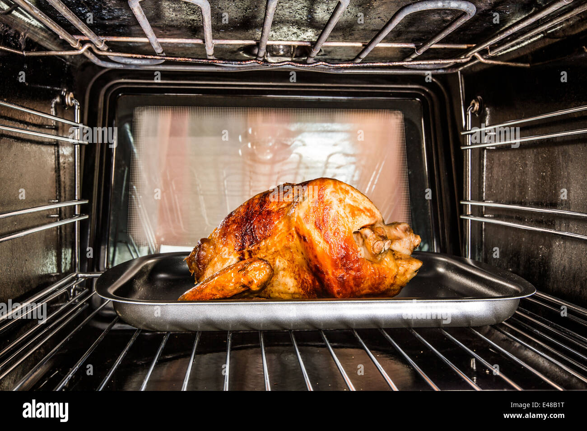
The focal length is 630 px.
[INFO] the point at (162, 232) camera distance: 0.777 meters
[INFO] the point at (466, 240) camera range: 0.763 meters
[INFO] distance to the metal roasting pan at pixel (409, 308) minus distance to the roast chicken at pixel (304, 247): -0.083 meters
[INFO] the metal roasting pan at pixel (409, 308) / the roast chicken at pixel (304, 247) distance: 0.132 meters
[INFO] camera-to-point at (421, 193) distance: 0.799 meters
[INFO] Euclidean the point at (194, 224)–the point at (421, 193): 0.286 meters
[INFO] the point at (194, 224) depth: 0.783 meters
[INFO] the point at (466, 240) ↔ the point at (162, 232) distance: 0.369 meters
